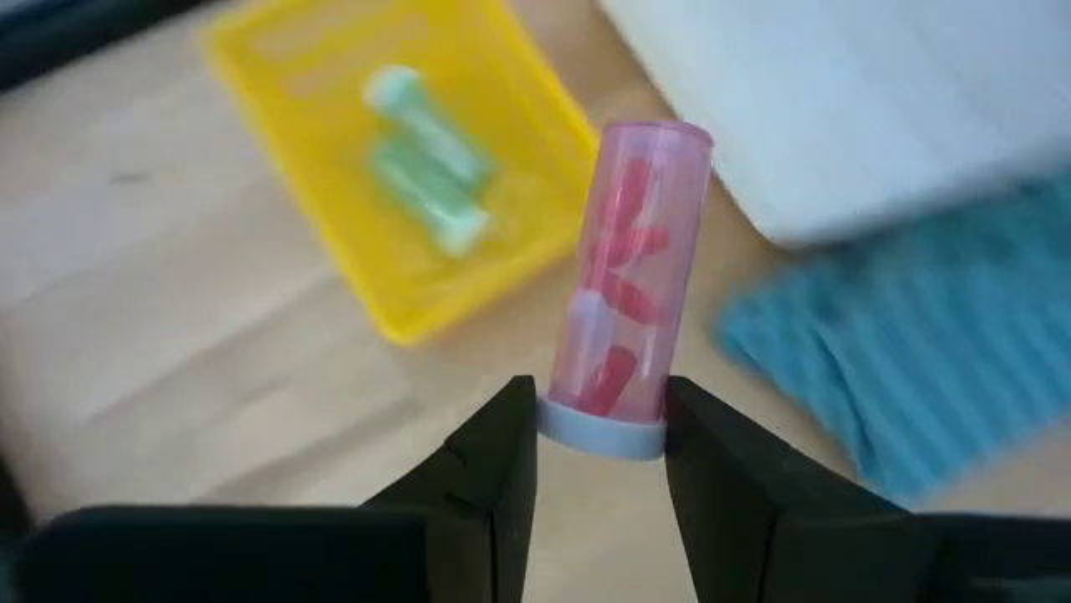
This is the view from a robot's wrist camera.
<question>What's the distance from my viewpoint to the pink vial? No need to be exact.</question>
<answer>roughly 10 cm</answer>
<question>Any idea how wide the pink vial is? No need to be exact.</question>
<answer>roughly 2 cm</answer>
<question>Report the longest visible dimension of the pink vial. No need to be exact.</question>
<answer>roughly 6 cm</answer>
